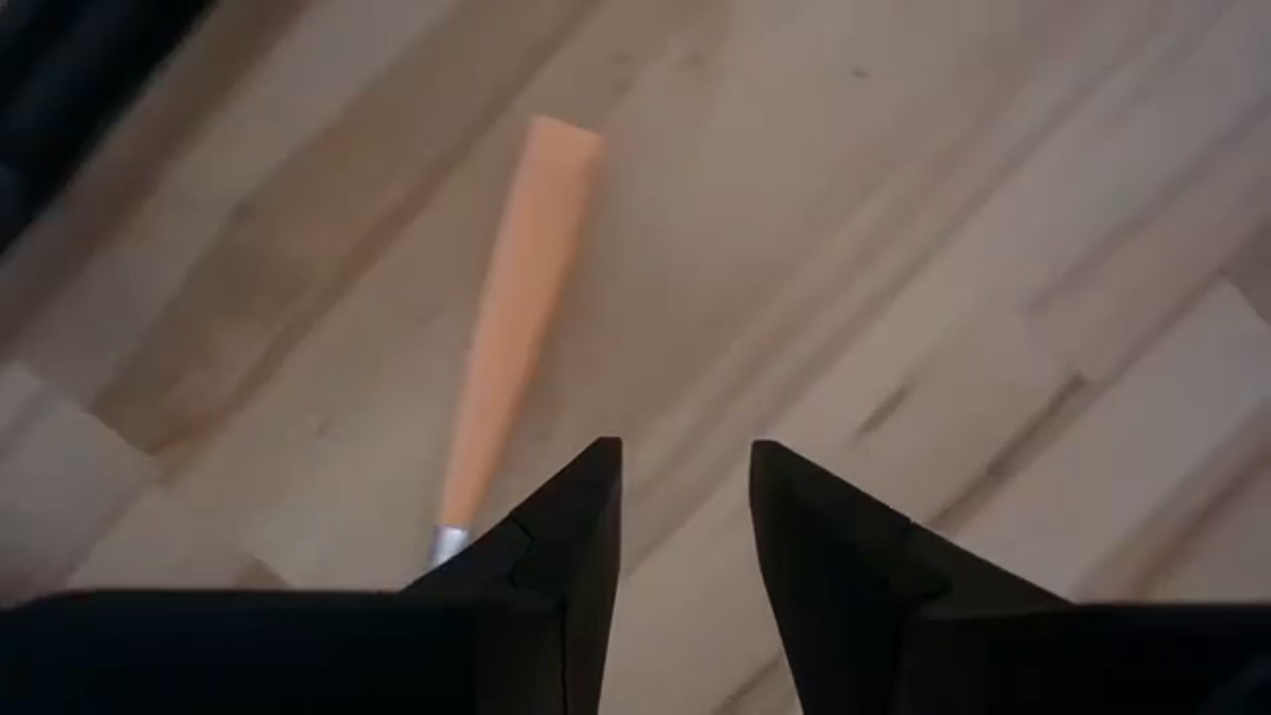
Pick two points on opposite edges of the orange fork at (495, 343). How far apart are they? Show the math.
Physical span ~ 1.7 cm
Edge pixels: (473, 337), (536, 355)
Span in pixels = sqrt((536 - 473)**2 + (355 - 337)**2) = 66 px
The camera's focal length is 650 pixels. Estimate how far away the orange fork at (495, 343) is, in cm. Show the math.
Distance from the camera = focal length * physical span / span in pixels = 650 * 1.7 / 66 = 16.7 cm
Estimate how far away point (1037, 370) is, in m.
0.187
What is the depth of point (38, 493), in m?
0.165
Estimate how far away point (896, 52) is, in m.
0.169
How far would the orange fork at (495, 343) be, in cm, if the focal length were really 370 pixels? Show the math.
Distance from the camera = focal length * physical span / span in pixels = 370 * 1.7 / 66 = 9.5 cm
